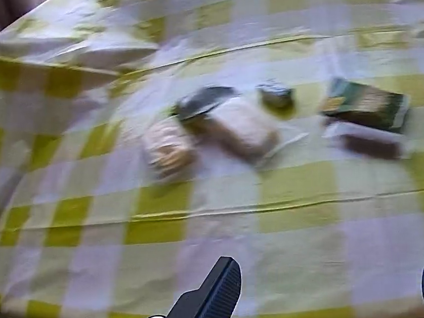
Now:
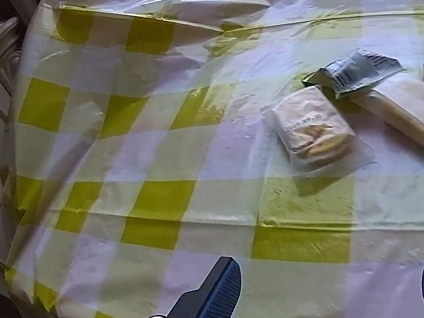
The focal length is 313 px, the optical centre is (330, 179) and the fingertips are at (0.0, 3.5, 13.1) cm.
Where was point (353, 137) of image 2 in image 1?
[193, 151]
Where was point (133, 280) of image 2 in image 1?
[52, 272]
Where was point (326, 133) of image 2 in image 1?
[173, 150]
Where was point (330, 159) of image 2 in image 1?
[175, 169]
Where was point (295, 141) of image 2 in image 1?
[152, 158]
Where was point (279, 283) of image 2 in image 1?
[140, 259]
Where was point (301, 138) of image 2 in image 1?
[156, 156]
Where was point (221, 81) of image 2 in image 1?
[116, 118]
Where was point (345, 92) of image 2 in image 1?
[188, 118]
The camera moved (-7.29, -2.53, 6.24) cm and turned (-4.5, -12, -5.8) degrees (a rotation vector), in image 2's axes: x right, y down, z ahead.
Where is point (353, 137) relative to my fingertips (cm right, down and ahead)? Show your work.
Match in image 1: (193, 151)
Lens distortion: too large to triangulate
Depth by eye: about 19.4 cm
Right of the camera = (x - centre x) * depth / focal length = (353 - 330) * 19.4 / 313 = 1.4 cm
Down from the camera = (y - centre y) * depth / focal length = (137 - 179) * 19.4 / 313 = -2.6 cm
Offset = (right, down, depth) - fingertips = (1.4, -2.6, 19.4) - (0.0, 3.5, 13.1) = (1.4, -6.1, 6.3) cm
Is that point where the fingertips would close? no
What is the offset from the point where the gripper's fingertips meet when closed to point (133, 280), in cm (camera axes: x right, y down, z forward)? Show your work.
Match in image 1: (52, 272)
Lens distortion: too large to triangulate
Depth by eye: about 17.0 cm
Right of the camera: about -13.1 cm
Down from the camera: about 6.7 cm
Offset = (right, down, depth) - fingertips = (-13.1, 6.7, 17.0) - (0.0, 3.5, 13.1) = (-13.1, 3.2, 3.9) cm
Is that point where the fingertips would close? no
